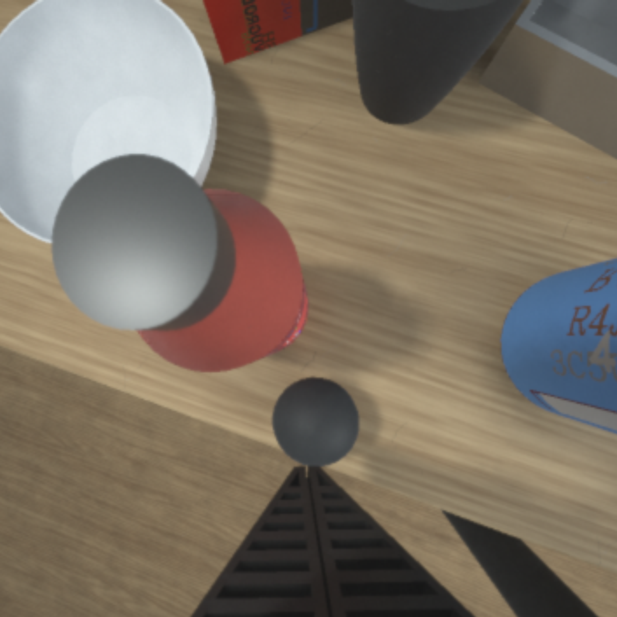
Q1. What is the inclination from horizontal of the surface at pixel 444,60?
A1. 84 degrees.

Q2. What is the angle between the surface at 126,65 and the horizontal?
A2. 45 degrees.

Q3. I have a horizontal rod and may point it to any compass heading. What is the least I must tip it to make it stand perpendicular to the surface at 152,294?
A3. 90 degrees.

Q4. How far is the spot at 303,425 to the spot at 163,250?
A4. 11 cm.

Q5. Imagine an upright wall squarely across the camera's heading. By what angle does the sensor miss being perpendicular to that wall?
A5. 5 degrees.

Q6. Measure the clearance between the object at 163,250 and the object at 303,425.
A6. 2 cm.

